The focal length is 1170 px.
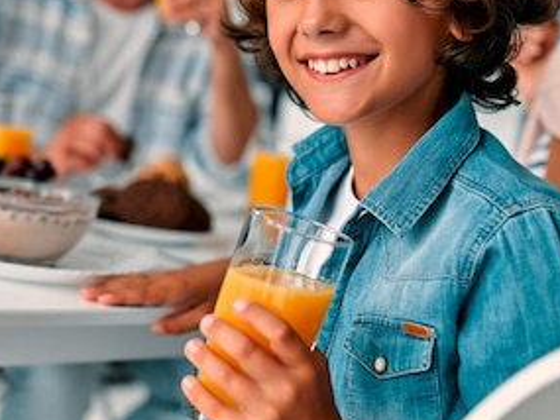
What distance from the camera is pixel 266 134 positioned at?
8.59 feet

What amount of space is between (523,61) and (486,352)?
0.94 meters

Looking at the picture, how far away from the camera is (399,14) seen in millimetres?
1078

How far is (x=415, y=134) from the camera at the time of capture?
1161 millimetres

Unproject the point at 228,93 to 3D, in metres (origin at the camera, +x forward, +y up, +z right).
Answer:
(2.43, 0.24, -0.11)

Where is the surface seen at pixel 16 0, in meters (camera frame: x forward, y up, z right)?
(2.63, 0.48, -0.60)

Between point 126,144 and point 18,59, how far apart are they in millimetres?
616

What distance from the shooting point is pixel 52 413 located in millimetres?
2062

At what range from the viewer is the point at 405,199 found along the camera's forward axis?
3.49ft

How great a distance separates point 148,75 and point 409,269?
1756mm

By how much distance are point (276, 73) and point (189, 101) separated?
4.50 feet

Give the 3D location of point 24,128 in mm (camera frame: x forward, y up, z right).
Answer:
(1987, 139, -438)

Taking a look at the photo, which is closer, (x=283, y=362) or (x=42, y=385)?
(x=283, y=362)

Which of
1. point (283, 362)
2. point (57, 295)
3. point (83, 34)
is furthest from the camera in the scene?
point (83, 34)

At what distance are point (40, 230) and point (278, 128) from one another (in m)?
2.55

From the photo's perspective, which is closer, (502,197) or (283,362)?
(283,362)

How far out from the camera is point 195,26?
2.22m

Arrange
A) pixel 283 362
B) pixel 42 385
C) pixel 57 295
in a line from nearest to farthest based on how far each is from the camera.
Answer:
pixel 283 362 → pixel 57 295 → pixel 42 385

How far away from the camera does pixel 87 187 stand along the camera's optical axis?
1754 millimetres

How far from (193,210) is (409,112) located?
511 millimetres

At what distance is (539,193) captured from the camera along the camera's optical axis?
102 cm

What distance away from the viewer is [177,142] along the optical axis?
2.68 metres
